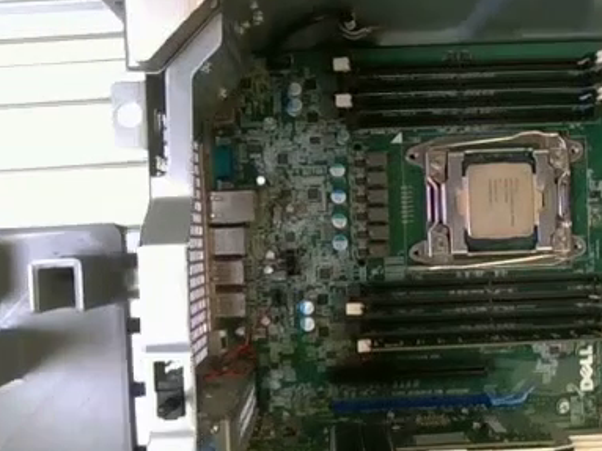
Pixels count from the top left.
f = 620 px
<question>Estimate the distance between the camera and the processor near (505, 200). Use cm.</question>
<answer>34.8</answer>
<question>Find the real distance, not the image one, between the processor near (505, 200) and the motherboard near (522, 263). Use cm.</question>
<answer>3.8</answer>
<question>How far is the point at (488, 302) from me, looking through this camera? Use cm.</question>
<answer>35.1</answer>
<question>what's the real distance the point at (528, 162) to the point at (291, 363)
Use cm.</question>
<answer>17.9</answer>
